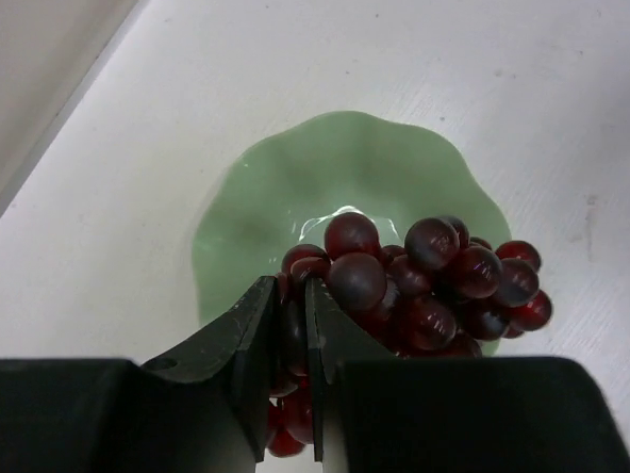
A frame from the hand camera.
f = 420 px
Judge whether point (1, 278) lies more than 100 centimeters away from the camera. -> nope
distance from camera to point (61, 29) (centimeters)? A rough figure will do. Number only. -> 38
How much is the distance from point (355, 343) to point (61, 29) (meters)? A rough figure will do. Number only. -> 0.45
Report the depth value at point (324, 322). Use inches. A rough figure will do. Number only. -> 4
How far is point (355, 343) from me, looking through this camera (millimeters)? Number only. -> 86
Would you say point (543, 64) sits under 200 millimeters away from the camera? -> nope
